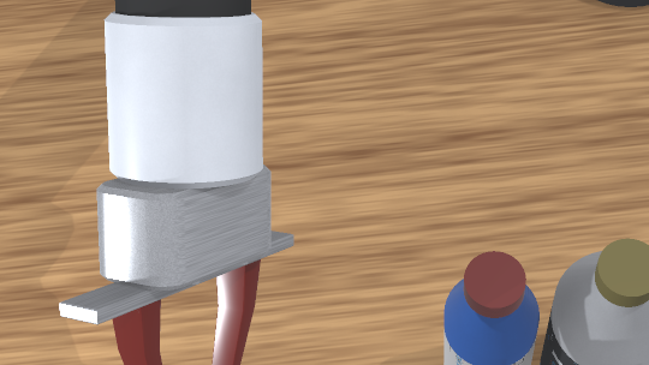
1. I need to know which of the bottle @ column 489, row 335 and pixel column 184, row 61 is farther from the camera.
The bottle @ column 489, row 335
2. Work out how far pixel column 254, row 25 is from the camera's viewpoint. (Unit: centimetres)
About 46.3cm
3. What depth does the camera see pixel column 146, row 83 at? (Unit: centimetres)
About 45.1cm
4. How far off is the bottle @ column 489, row 335 from pixel column 108, row 89? (Unit: centimetres)
About 22.8cm
5. Range to pixel column 158, row 233? (Unit: centimetres)
About 45.3cm
